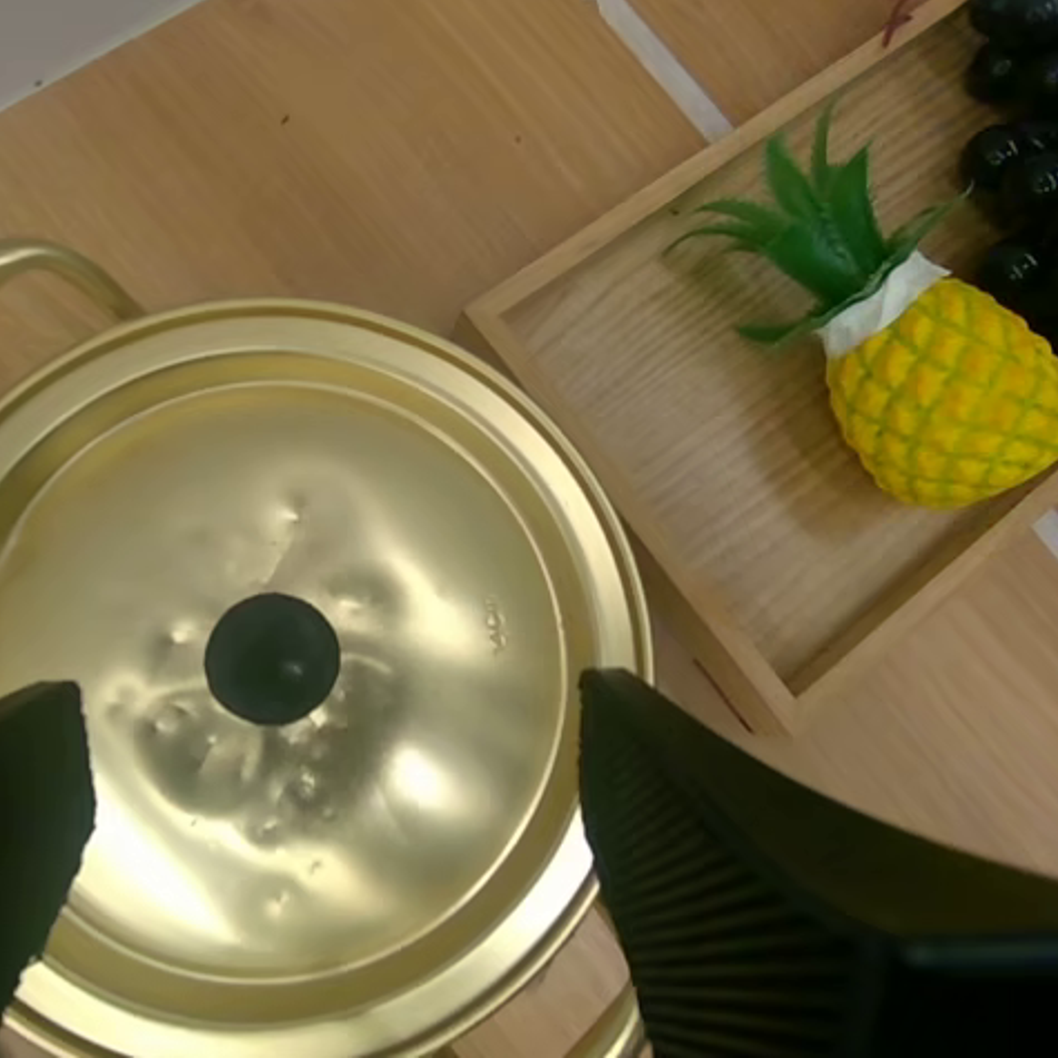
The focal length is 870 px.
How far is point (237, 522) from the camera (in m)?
0.19
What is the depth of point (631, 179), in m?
0.31
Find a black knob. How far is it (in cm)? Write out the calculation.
Position in the image: (270, 655)
Endpoints: (223, 707), (319, 611)
Size in pixels = √((319 − 223)² + (707 − 611)²) = 136 px
Physical size ≈ 2.8 cm
Depth = focal length × physical size / size in pixels = 870 × 2.8 / 136 = 17.9 cm
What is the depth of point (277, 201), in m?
0.29
